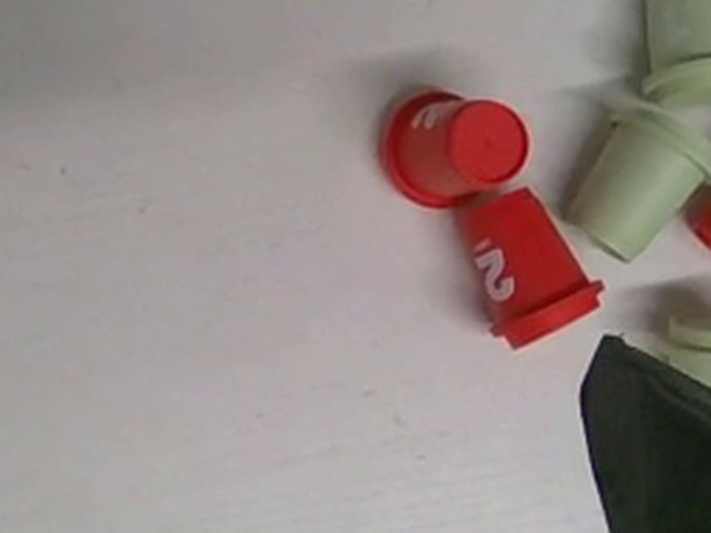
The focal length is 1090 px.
Depth reading at the surface at x=509, y=270 (mm)?

~339 mm

Estimate how far the surface at x=559, y=156 lies from the surface at x=498, y=456 in the physical scene. Answer in mm.

~100 mm

The surface at x=98, y=345 is how far from the camera (mm)?

~329 mm

Say how far the surface at x=359, y=467 is from the surface at x=98, y=345. Answer in mm.

~92 mm

Find the depth of the surface at x=298, y=309. Answer in mm.

~347 mm

How much distance separates the camera from the surface at x=559, y=156 (mm)?

~371 mm

